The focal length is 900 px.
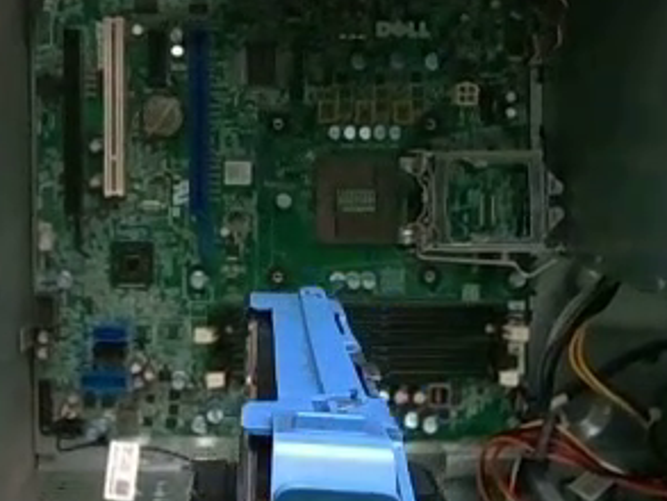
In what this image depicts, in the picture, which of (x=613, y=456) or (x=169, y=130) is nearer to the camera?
(x=169, y=130)

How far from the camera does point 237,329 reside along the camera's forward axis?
1.457 ft

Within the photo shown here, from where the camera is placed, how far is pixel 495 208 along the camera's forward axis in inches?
17.57

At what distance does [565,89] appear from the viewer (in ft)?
1.379

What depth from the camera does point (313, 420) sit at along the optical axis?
5.65 inches

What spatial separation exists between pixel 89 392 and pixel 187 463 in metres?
0.060

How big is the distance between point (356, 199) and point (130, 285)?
11.8 cm

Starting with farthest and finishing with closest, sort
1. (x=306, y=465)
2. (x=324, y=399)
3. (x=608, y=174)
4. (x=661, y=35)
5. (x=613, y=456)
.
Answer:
(x=613, y=456) → (x=608, y=174) → (x=661, y=35) → (x=324, y=399) → (x=306, y=465)

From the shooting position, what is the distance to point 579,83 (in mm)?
403

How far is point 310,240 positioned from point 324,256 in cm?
1.0

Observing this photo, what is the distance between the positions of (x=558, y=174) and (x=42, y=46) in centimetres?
25.4

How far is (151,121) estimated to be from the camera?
42.4 cm

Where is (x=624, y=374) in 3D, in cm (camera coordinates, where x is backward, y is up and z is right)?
(-47.6, -6.2, 14.6)

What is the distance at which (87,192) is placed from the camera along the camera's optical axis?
0.431 meters

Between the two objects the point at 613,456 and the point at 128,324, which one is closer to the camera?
the point at 128,324

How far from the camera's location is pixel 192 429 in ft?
1.484

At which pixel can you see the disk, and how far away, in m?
(319, 442), 0.131 m

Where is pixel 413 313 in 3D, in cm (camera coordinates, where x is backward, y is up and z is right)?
(-44.8, -3.0, 3.8)
